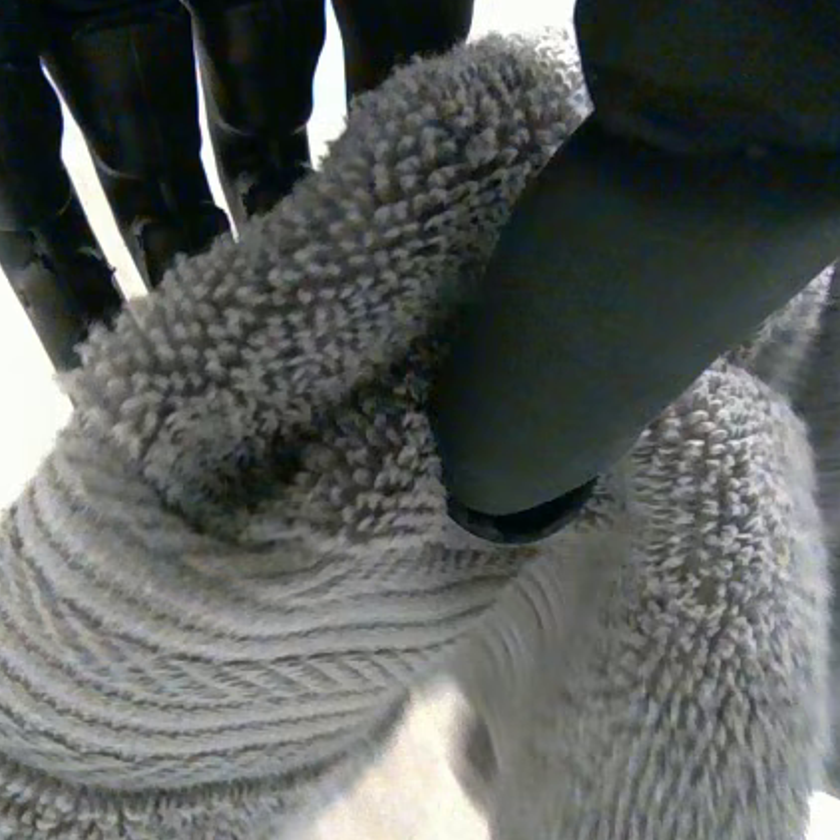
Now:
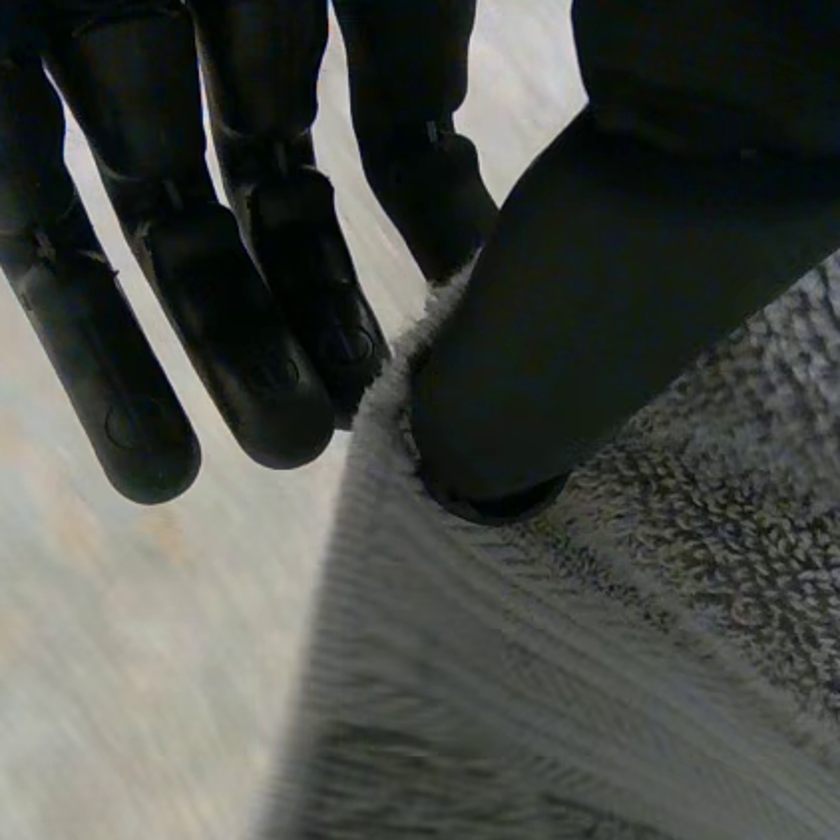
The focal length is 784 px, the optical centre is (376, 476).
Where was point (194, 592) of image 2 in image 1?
out of view
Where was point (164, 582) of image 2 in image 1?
out of view
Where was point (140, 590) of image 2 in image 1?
out of view
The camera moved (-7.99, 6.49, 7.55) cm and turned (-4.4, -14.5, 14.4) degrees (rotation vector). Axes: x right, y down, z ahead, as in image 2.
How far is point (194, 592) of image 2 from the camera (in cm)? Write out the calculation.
Same point in image 1: out of view, so can't triangulate
Estimated depth ≈ 56.1 cm
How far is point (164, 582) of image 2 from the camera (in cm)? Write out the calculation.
Same point in image 1: out of view, so can't triangulate
Estimated depth ≈ 56.0 cm
